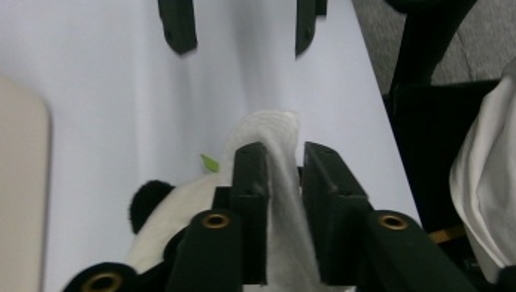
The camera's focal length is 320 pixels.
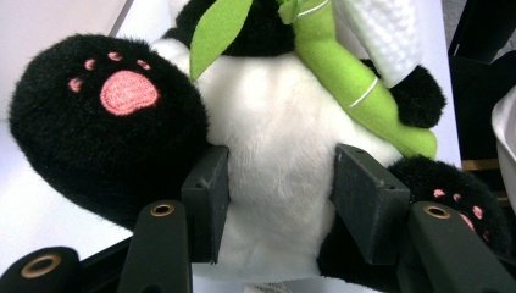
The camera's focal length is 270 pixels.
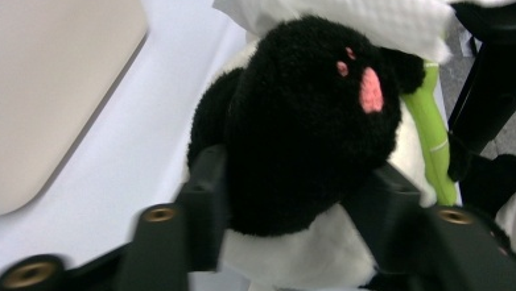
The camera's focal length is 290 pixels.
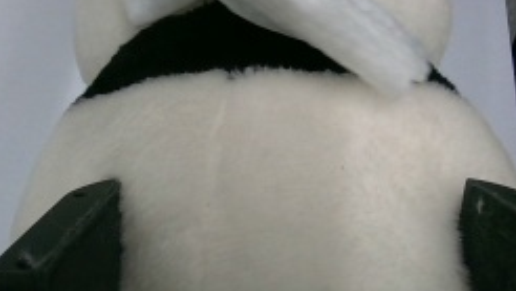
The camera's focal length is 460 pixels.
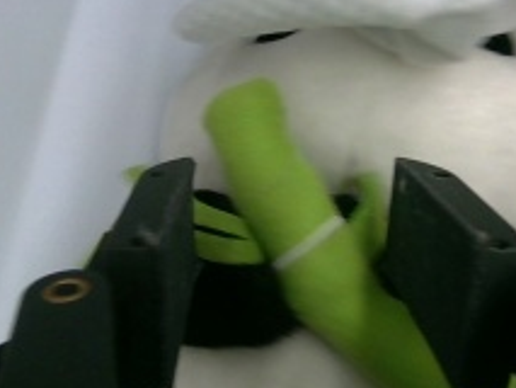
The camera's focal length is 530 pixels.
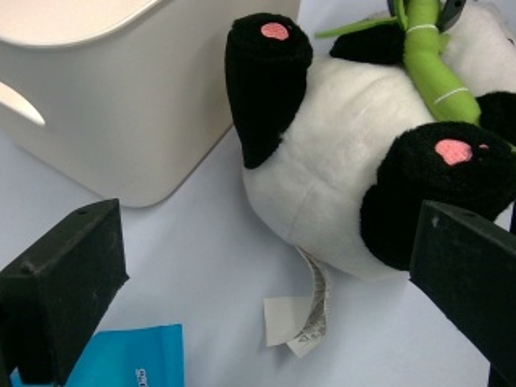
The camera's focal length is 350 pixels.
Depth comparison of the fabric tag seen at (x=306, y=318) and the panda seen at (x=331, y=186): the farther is the fabric tag.
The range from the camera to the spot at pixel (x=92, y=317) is 7.8cm.
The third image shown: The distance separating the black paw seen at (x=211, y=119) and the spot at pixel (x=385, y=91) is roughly 5.5cm.
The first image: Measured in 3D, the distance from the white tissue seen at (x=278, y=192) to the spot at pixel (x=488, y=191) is 29.9cm.
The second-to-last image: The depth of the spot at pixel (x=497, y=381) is 7.7cm.
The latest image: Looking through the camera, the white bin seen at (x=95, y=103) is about 15.2cm away.
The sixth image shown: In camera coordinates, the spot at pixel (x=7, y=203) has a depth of 25.3cm.
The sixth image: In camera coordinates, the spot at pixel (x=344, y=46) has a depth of 20.9cm.
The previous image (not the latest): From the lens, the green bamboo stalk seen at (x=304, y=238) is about 9.8cm away.
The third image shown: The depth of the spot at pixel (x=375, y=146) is 7.9cm.
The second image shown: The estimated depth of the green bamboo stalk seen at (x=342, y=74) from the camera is 9.5cm.
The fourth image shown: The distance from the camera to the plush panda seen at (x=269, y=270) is 8.5cm.
